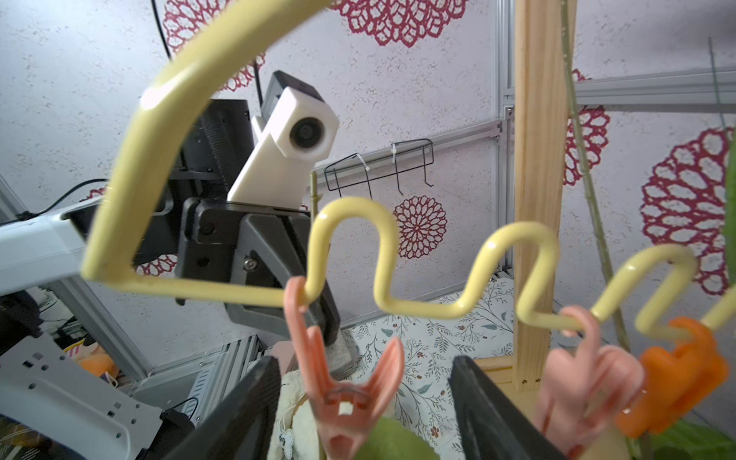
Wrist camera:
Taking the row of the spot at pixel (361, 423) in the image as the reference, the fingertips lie above it.
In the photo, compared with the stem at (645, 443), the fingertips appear higher.
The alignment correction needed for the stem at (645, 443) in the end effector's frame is 14 cm to the right and 6 cm down.
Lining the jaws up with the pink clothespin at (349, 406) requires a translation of 1 cm to the left and 1 cm down.
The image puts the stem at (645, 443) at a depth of 13 cm.
